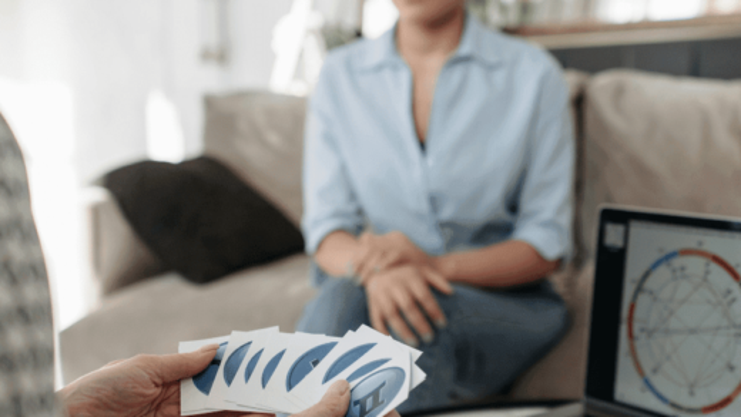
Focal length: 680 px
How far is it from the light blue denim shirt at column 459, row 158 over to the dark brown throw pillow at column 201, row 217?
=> Approximately 59 centimetres
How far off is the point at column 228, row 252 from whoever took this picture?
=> Approximately 136 centimetres
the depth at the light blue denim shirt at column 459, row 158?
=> Approximately 106 centimetres
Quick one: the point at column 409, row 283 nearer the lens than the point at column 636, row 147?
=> Yep
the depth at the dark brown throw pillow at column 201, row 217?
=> Approximately 138 centimetres
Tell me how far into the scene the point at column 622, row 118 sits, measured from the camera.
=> Approximately 133 centimetres
